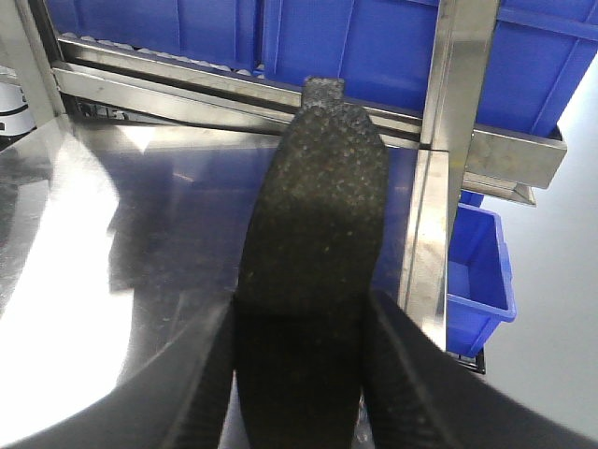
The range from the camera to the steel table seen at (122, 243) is 48.4cm.
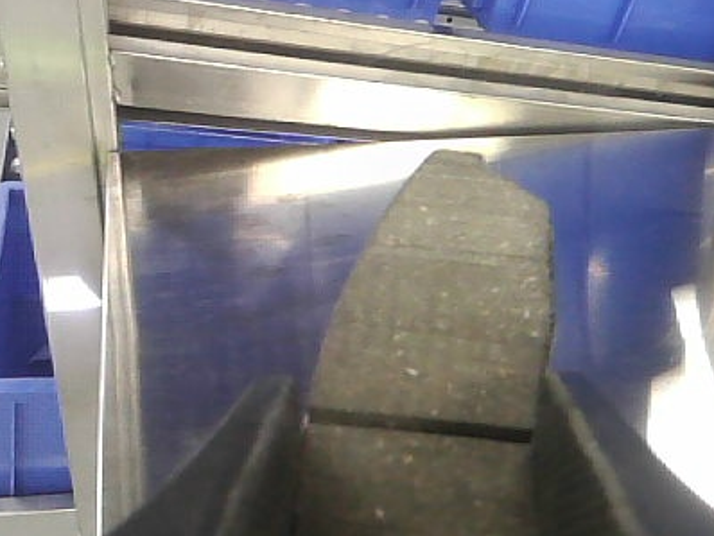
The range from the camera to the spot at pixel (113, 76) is 60.9cm.
